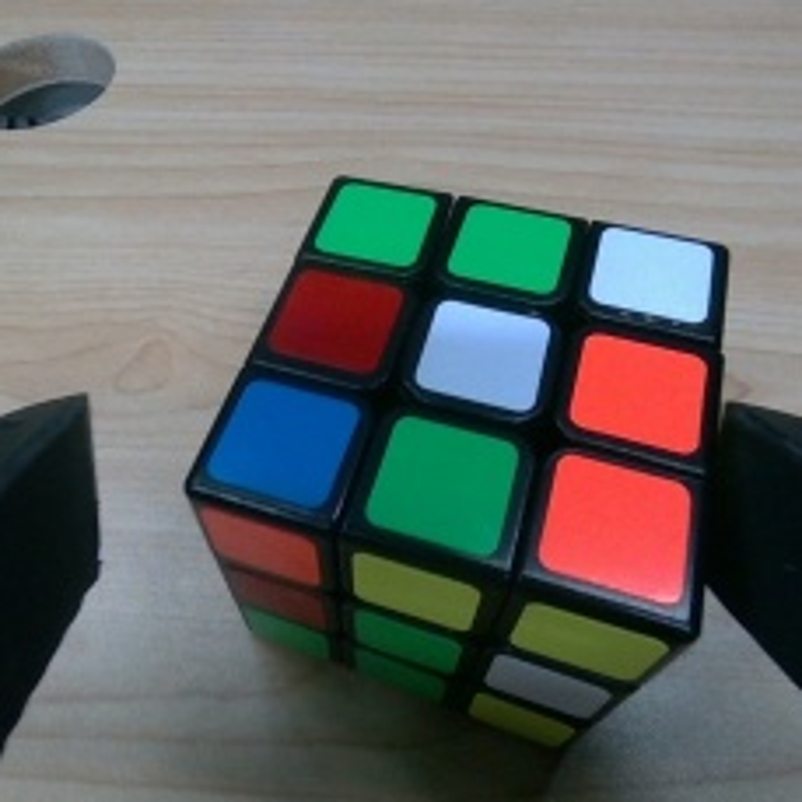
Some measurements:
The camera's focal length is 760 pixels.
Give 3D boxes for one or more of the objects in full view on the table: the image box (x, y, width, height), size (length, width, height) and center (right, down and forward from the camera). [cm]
- rubik's cube: [186, 179, 542, 567]; [5.9, 5.6, 5.3]; [0.9, 1.1, 11.9] cm

